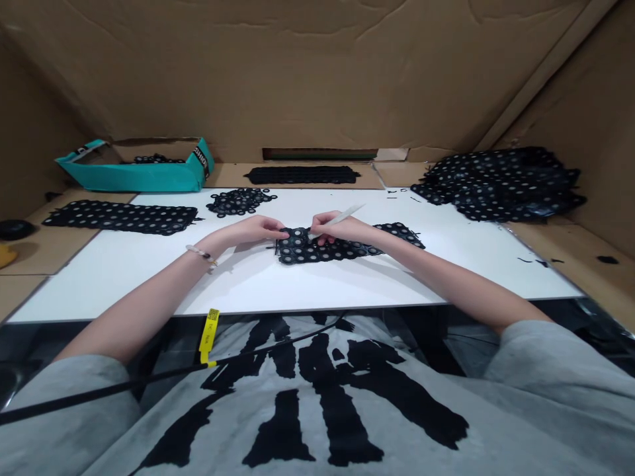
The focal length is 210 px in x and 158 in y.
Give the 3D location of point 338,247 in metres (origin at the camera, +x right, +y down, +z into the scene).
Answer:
(0.040, 0.023, 0.417)

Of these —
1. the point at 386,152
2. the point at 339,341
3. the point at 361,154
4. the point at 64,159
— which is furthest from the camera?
the point at 386,152

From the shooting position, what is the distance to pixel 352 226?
1.113 feet

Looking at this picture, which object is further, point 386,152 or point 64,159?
point 386,152

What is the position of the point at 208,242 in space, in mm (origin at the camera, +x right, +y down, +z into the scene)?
(-163, 9, 305)

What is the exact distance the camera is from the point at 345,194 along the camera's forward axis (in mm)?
572

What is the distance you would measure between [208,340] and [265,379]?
14.1cm

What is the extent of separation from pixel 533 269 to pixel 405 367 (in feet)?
1.15

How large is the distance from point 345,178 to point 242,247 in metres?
0.40

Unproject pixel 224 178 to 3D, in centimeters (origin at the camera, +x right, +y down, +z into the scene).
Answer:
(-26.6, -22.8, 58.3)

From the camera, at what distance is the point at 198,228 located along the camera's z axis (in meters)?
0.43

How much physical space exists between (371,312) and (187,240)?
16.62 inches

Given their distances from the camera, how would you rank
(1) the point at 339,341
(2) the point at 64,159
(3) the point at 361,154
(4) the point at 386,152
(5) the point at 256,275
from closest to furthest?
(1) the point at 339,341 < (5) the point at 256,275 < (2) the point at 64,159 < (3) the point at 361,154 < (4) the point at 386,152

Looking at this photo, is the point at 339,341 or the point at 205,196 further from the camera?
the point at 205,196

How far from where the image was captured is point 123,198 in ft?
1.57

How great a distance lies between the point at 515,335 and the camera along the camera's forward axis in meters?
0.27

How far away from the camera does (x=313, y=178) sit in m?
0.59

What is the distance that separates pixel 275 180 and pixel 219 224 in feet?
0.76

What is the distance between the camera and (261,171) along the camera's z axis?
60.5cm

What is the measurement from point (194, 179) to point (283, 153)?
310mm

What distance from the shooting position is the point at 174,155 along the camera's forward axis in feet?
1.91

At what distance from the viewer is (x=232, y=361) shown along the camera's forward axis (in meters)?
0.30

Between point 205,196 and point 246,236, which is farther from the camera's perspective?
point 205,196
